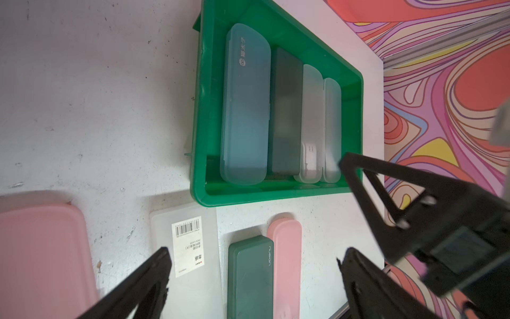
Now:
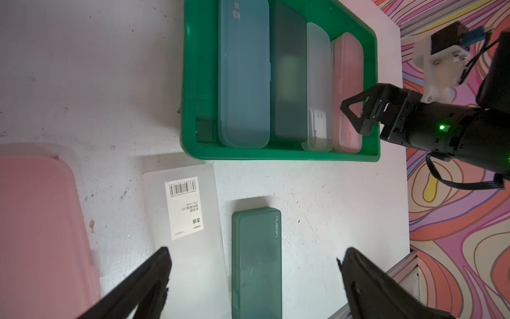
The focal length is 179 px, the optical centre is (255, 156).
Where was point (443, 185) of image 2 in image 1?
hidden
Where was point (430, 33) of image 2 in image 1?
[409, 69]
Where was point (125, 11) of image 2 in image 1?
[140, 60]
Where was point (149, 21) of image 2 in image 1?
[162, 67]
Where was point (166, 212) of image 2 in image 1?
[172, 251]
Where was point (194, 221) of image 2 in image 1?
[196, 258]
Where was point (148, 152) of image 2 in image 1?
[155, 192]
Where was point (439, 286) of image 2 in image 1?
hidden
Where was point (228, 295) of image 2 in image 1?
out of view
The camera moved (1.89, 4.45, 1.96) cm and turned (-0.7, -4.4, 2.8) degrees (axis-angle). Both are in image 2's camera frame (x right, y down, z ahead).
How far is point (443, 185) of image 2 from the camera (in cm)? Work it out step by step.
Same point in image 1: hidden, so can't triangulate
Depth by eye ~ 55.6 cm
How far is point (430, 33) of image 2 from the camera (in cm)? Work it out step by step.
Same point in image 1: (409, 69)
Lens distortion: small, but non-square pixels can throw off triangulation
Depth by eye ~ 58.2 cm
